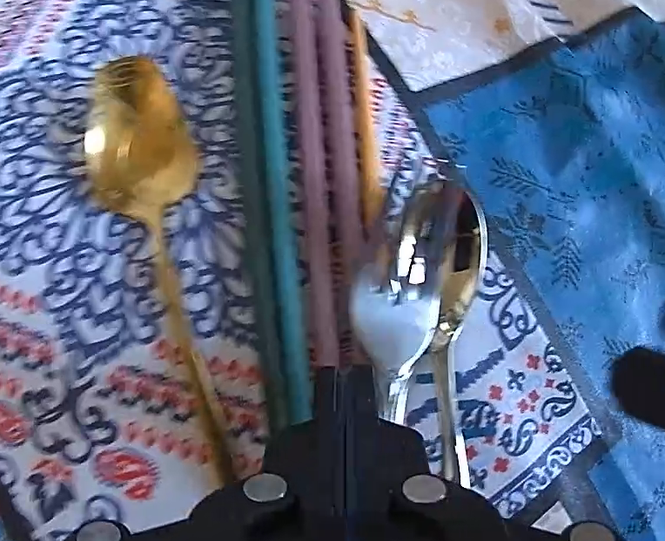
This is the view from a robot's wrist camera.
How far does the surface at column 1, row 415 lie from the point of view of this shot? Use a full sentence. Seen from the camera, the surface at column 1, row 415 lies at a depth of 12.7 cm.
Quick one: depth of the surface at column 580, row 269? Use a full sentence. Measured from the camera, the surface at column 580, row 269 is 17.7 cm away.
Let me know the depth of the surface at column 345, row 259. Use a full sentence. The distance from the camera to the surface at column 345, row 259 is 15.3 cm.
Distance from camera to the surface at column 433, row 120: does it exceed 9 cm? Yes.
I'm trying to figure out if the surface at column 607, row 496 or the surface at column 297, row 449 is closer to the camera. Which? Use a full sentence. Between the surface at column 607, row 496 and the surface at column 297, row 449, the one closer to the camera is the surface at column 297, row 449.
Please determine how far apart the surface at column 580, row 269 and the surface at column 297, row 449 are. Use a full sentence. Measured in 3D, the distance from the surface at column 580, row 269 to the surface at column 297, row 449 is 12.9 cm.
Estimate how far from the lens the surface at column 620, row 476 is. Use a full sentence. The surface at column 620, row 476 lies at roughly 15.9 cm from the camera.
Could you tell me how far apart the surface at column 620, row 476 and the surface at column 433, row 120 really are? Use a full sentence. The surface at column 433, row 120 lies at a distance from the surface at column 620, row 476 of about 14.3 cm.
